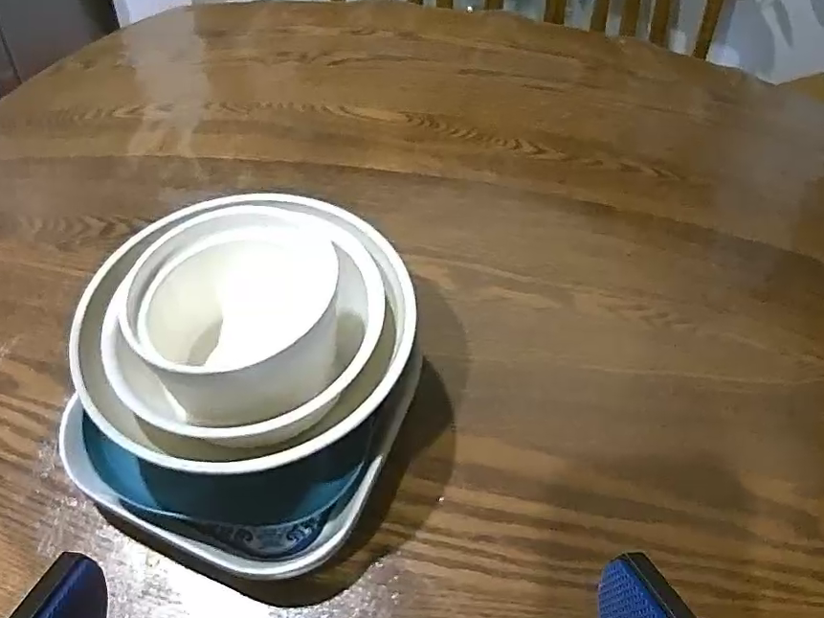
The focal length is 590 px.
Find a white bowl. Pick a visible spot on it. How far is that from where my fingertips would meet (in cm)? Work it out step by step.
Where the fingertips would meet: pixel (360, 547), depth ≈ 12.9 cm
White bowl: pixel (166, 450), depth ≈ 20.3 cm
Forward = object depth - fingertip depth = 20.3 - 12.9 = 7.4 cm
Right of the fingertips ≈ -6.9 cm
Down from the fingertips ≈ -1.3 cm
Total distance = √(forward² + right² + down²) = √(7.4² + (-6.9)² + (-1.3)²) = 10.2 cm
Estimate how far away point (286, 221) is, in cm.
23.4
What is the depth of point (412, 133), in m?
0.402
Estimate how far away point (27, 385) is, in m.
0.292
